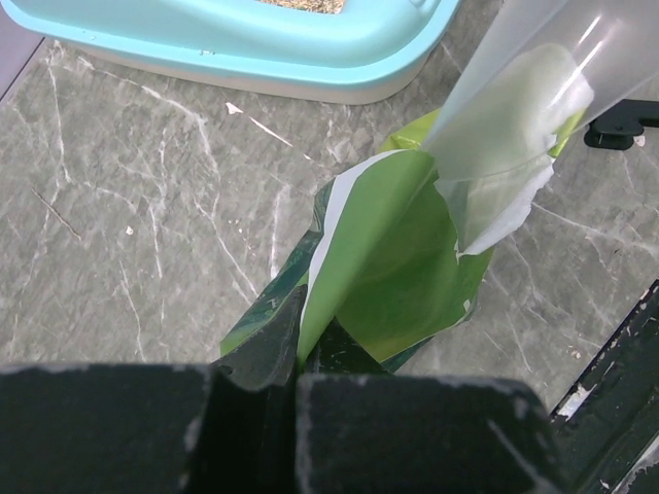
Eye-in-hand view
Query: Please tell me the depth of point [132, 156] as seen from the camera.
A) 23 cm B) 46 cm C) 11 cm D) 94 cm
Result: B
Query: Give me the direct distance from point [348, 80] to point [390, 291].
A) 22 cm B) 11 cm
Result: A
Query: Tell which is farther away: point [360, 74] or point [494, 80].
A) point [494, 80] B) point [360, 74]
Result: B
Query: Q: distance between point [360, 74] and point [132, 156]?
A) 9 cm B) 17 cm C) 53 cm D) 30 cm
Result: D
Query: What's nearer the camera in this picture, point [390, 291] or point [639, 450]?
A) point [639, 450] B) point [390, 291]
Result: B
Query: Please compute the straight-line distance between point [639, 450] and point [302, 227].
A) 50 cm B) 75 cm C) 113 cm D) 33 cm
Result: D
